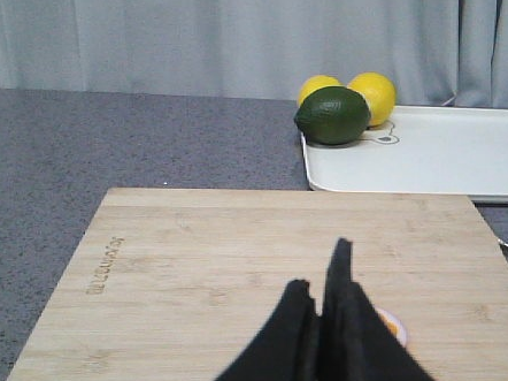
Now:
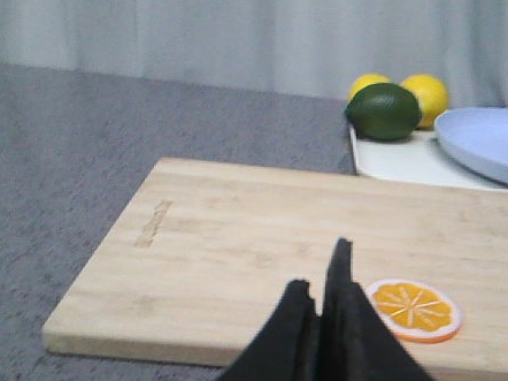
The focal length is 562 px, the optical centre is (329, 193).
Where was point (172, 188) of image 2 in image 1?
[123, 222]
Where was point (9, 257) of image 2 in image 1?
out of view
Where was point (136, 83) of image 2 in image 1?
[81, 98]
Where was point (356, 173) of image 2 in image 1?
[308, 186]
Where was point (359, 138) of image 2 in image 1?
[309, 145]
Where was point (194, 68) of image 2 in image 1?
[140, 78]
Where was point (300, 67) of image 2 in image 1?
[248, 70]
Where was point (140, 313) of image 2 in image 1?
[96, 368]
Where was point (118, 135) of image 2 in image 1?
[66, 162]
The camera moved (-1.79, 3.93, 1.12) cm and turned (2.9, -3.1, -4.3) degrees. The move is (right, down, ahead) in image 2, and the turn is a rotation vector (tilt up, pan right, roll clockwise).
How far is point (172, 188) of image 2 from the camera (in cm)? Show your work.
Match in image 1: (123, 222)
Lens distortion: small
With the camera's turn undone = (123, 222) rotated by (-2.9, 3.1, 4.3) degrees = (154, 236)
Parallax in y = 236 - 188 = 48 px
Pixels from centre = 236 - 193 = 43 px
Depth = (focal length * move down - pixels from centre * move ahead) / parallax = (562 * 3.93 - 43 * 1.12) / 48 = (2208.66 - 48.16) / 48 = 2160.5 / 48 = 45.0 cm
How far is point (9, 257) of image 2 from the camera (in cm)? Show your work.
Match in image 1: out of view, so can't triangulate
Depth by eye: about 37.0 cm
